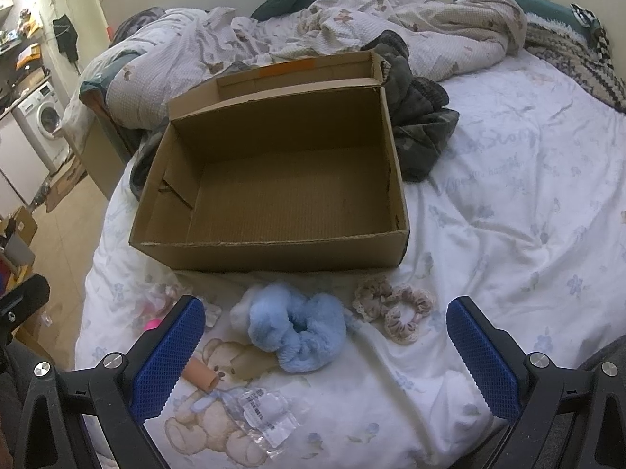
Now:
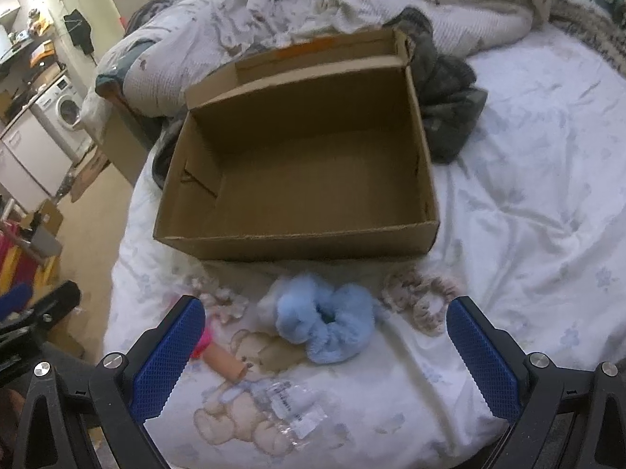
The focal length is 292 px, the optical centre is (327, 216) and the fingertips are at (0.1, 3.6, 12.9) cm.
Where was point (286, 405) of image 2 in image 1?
[258, 413]
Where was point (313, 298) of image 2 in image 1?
[285, 306]
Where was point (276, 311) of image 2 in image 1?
[249, 318]
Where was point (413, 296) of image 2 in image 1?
[384, 307]
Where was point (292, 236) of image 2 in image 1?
[267, 243]
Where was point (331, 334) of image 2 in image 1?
[303, 343]
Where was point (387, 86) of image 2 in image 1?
[362, 105]
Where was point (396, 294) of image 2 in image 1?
[368, 304]
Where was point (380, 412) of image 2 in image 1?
[353, 421]
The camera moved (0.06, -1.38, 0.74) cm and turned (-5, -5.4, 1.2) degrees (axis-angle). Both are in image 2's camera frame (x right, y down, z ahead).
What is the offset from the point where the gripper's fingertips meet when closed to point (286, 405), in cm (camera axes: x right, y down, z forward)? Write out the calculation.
In image 1: (258, 413)
Lens distortion: too large to triangulate
Estimated depth ≈ 22.6 cm
Right of the camera ≈ -3.7 cm
Down from the camera ≈ 17.4 cm
From the fingertips = (right, down, depth) - fingertips = (-3.7, 17.4, 22.6) - (0.1, 3.6, 12.9) = (-3.8, 13.8, 9.7) cm
Is that point where the fingertips would close? no
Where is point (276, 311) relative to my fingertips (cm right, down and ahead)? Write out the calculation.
In image 1: (249, 318)
Lens distortion: too large to triangulate
Estimated depth ≈ 23.9 cm
Right of the camera ≈ -4.3 cm
Down from the camera ≈ 8.2 cm
From the fingertips = (right, down, depth) - fingertips = (-4.3, 8.2, 23.9) - (0.1, 3.6, 12.9) = (-4.4, 4.6, 11.0) cm
Is that point where the fingertips would close? no
